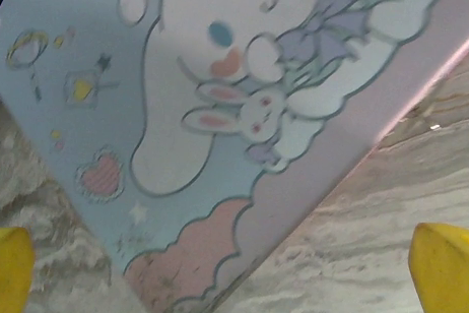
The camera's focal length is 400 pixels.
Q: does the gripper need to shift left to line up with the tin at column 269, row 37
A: no
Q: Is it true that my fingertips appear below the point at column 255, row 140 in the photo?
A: Yes.
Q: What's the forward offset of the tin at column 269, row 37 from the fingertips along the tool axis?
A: 25 mm more.
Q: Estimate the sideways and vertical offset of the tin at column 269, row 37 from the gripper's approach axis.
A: Move the gripper 12 mm right and 43 mm up.
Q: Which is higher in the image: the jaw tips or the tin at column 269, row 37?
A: In the image, the tin at column 269, row 37 appears higher than the jaw tips.
